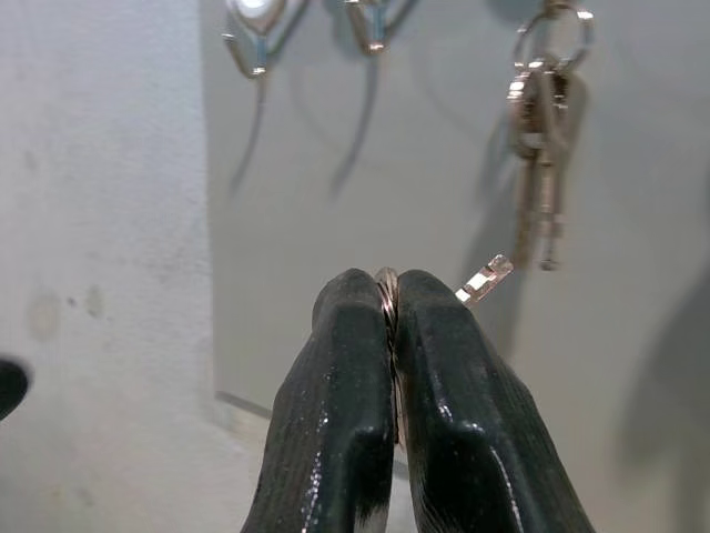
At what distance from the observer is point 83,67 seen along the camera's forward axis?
315 mm

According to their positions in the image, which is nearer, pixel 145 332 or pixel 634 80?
pixel 634 80

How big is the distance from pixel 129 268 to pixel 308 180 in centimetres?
19.1

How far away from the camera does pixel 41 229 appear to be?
1.348ft

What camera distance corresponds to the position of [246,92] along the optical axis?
0.223m

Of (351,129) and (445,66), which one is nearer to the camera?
(445,66)

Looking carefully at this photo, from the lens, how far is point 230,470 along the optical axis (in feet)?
0.913

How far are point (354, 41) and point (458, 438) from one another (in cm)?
16.6

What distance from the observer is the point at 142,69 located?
0.919ft

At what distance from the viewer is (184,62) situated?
0.254m

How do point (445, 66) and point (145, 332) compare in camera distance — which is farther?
point (145, 332)

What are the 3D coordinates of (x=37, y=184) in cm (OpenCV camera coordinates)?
(-27.9, -7.1, 39.5)

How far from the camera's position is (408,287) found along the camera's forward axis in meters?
0.088

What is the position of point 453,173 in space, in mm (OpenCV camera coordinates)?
(37, -33, 161)

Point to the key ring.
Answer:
(387, 291)

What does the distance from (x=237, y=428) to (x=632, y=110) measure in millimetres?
250

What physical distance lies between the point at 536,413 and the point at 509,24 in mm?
126

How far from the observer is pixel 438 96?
16.0 centimetres
